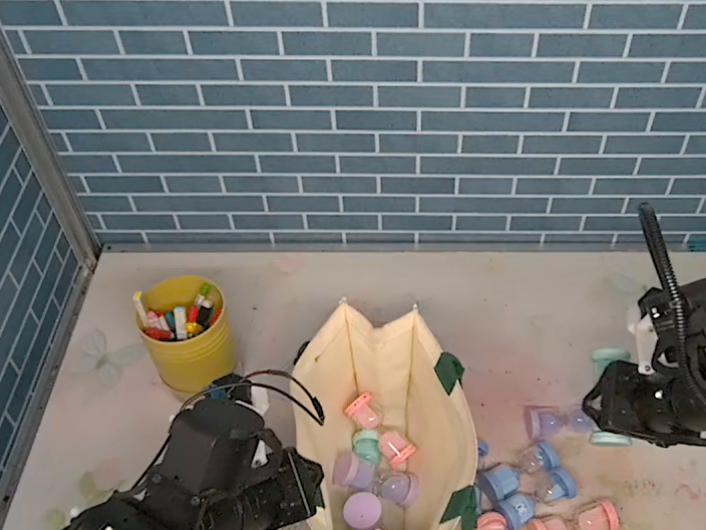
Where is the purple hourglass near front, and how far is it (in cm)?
(399, 486), 91.4 cm
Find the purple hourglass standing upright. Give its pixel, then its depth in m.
(362, 510), 0.831 m
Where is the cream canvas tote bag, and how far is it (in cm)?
(389, 426), 100.3 cm
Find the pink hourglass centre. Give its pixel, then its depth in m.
(397, 450), 0.936 m
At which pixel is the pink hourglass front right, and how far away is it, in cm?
(604, 514), 90.2 cm
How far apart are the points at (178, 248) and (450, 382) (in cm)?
66.5
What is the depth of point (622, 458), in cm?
99.3
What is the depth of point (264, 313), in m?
1.145
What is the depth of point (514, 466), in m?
0.961
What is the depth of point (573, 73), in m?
1.028
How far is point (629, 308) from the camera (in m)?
1.160
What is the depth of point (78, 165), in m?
1.129
